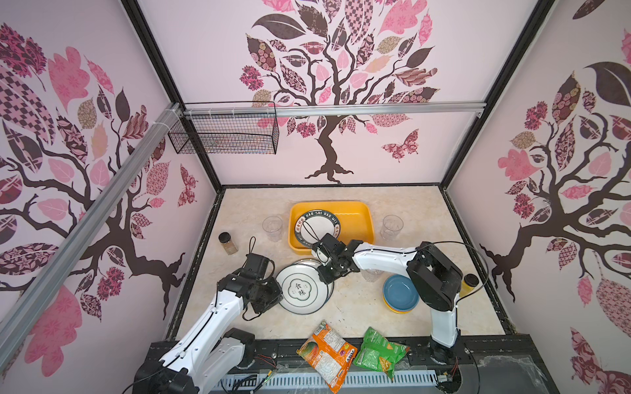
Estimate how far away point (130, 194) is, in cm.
71.0
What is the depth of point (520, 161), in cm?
80.4
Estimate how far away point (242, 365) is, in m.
0.691
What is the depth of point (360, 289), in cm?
89.2
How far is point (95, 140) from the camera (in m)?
0.591
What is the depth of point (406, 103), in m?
0.950
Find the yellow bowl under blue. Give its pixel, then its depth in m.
(399, 312), 0.797 m
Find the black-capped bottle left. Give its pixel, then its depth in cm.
(229, 247), 94.5 cm
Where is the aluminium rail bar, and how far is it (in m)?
(68, 262), 0.501 m
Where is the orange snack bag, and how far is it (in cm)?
(328, 355), 73.5 cm
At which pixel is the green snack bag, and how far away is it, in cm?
(377, 353), 71.4 cm
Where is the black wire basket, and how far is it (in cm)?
(245, 134), 80.9 cm
